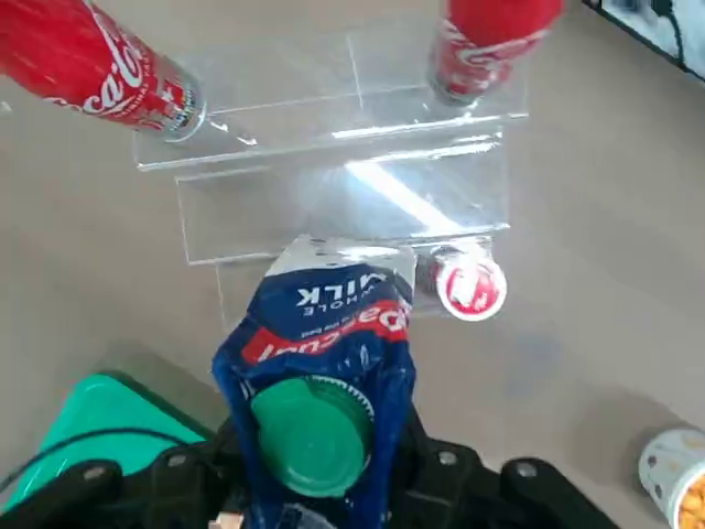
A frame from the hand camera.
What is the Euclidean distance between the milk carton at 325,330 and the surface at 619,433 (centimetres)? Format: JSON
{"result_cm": 50.7}

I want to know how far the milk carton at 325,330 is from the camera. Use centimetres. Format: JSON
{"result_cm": 10.8}

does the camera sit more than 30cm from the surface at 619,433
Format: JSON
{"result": true}

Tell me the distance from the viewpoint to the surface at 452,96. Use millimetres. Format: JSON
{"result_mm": 272}

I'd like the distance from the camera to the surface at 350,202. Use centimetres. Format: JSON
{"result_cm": 45.7}

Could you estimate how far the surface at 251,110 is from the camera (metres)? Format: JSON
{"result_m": 0.307}

